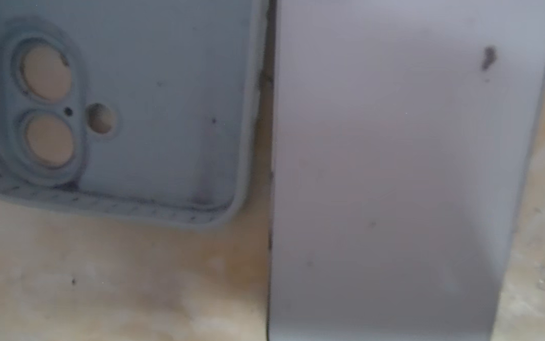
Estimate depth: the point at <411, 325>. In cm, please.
Looking through the camera, the point at <411, 325> is about 10.0 cm away.
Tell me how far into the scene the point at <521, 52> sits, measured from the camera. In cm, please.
The z-distance from the camera to the point at <521, 52> is 7.6 cm.
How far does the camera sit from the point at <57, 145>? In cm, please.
From where the picture was taken, the point at <57, 145> is about 11.6 cm away.
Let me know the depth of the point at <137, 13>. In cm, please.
The camera sees the point at <137, 13> at a depth of 10.2 cm.
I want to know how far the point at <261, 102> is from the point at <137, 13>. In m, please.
distance from the point at <261, 102> to the point at <137, 13> is roughly 0.037 m
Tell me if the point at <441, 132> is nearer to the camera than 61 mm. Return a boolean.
false
